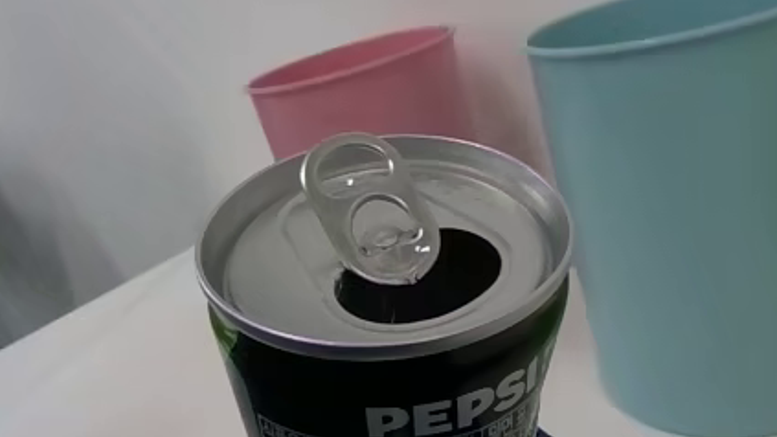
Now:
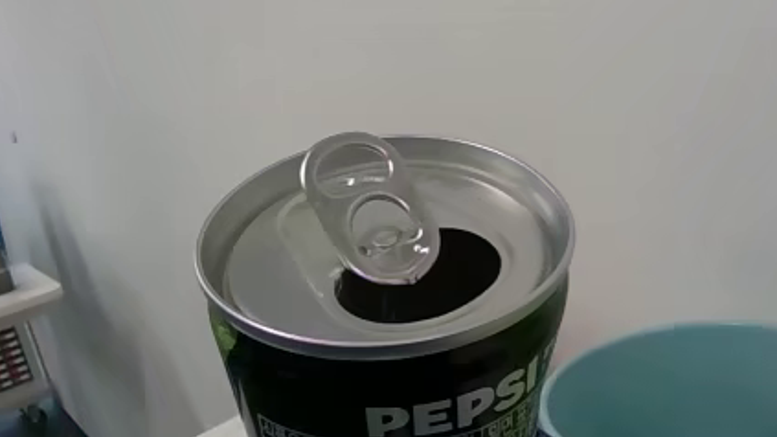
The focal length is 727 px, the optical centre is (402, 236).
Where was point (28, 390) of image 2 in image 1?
out of view
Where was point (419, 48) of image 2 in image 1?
out of view
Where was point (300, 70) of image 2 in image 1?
out of view
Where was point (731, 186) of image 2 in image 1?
out of view
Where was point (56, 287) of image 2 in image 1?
out of view
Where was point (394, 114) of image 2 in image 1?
out of view
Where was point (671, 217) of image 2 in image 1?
out of view
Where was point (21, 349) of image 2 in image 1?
out of view
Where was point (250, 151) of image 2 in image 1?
out of view
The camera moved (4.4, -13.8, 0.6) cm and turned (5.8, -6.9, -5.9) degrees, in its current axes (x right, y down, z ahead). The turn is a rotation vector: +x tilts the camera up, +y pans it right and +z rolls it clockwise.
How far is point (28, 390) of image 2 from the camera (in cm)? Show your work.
In image 1: out of view, so can't triangulate
Depth ≈ 309.6 cm
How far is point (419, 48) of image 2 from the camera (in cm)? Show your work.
In image 1: out of view, so can't triangulate
Depth ≈ 57.2 cm
